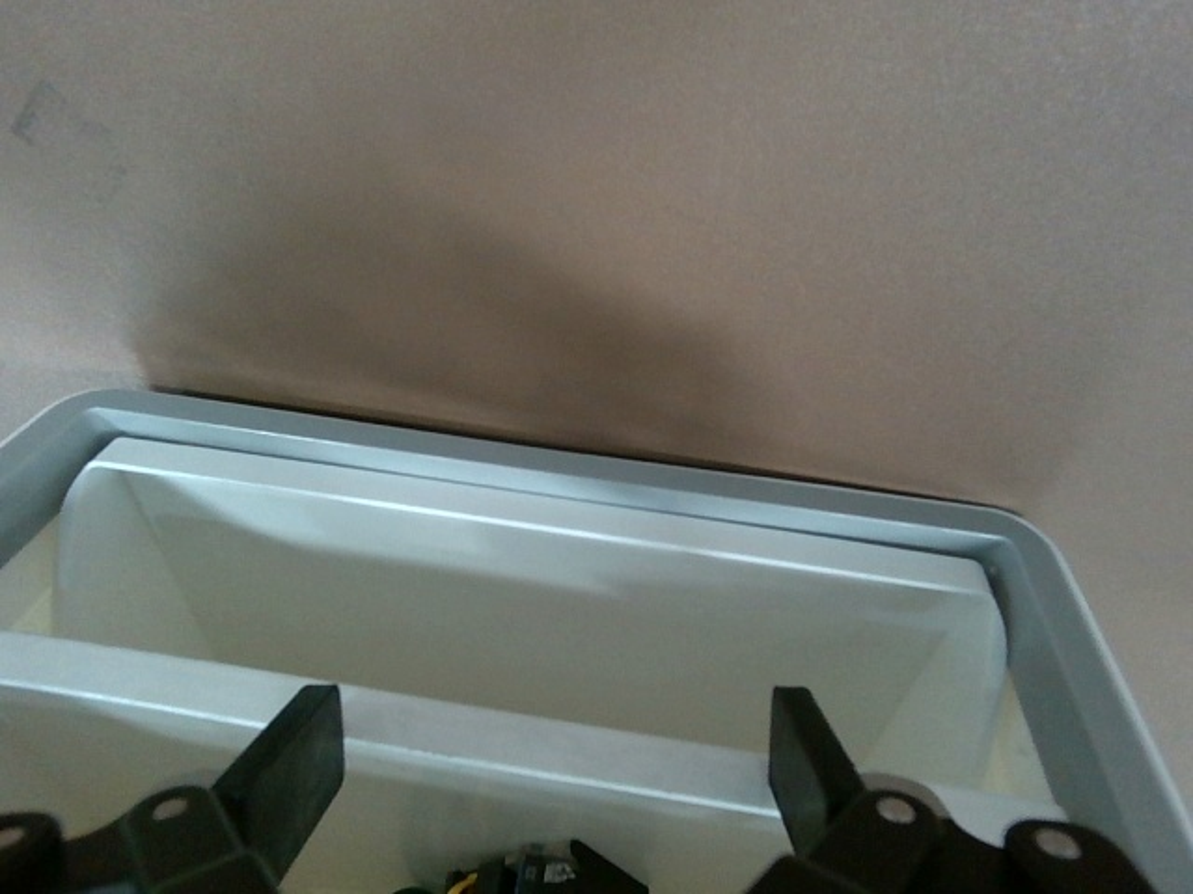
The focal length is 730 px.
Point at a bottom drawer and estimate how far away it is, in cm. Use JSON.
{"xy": [541, 580], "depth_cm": 20.7}
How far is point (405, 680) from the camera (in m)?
0.251
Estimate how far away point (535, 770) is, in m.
0.144
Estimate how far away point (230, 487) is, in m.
0.204
